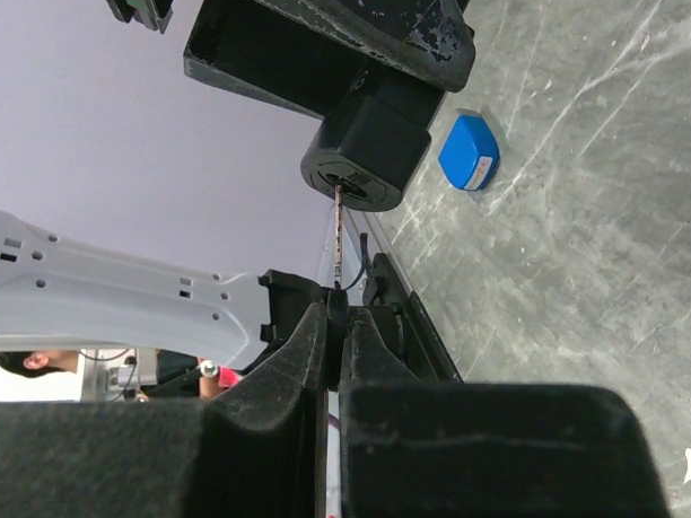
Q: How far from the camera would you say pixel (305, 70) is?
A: 0.166 meters from the camera.
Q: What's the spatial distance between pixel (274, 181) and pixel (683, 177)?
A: Estimated: 0.527 meters.
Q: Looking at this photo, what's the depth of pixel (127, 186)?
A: The camera is 0.627 meters from pixel (127, 186).
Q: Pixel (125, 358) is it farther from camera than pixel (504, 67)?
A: yes
